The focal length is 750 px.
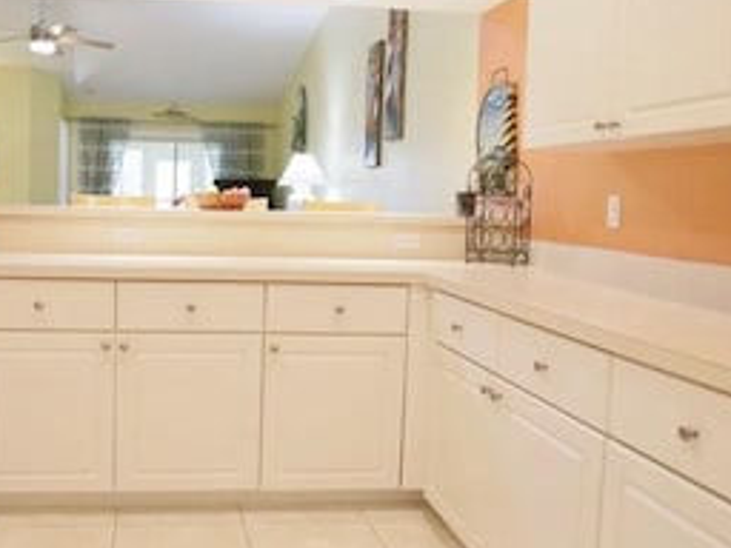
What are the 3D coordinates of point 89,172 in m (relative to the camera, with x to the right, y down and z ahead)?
(-3.79, -1.39, 9.61)

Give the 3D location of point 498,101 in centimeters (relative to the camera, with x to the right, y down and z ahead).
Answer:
(54, -76, 336)

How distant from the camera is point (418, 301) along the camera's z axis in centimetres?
267

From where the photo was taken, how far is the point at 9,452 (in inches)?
93.0

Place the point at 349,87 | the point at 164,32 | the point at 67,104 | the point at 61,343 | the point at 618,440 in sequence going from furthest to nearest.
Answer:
the point at 67,104, the point at 164,32, the point at 349,87, the point at 61,343, the point at 618,440

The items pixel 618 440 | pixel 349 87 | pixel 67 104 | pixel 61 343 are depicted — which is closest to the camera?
pixel 618 440

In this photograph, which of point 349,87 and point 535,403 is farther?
point 349,87

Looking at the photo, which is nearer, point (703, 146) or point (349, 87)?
point (703, 146)

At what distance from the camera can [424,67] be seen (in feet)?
14.6

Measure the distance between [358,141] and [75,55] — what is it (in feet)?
13.8

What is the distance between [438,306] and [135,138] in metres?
8.19

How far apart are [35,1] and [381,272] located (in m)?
6.04

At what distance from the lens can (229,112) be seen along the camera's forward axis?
10.1 m

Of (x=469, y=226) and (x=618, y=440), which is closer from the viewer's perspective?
(x=618, y=440)

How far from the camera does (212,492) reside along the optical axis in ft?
8.44

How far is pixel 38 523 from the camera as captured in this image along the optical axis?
2.40 m

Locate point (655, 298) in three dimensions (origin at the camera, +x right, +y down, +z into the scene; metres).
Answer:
(0.81, 0.06, 2.36)

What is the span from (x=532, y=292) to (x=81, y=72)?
805 centimetres

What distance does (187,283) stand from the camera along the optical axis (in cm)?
245

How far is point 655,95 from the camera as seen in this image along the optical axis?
1.99 meters

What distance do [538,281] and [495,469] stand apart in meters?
0.69

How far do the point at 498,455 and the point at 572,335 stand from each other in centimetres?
52

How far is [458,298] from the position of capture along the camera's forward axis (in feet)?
7.96
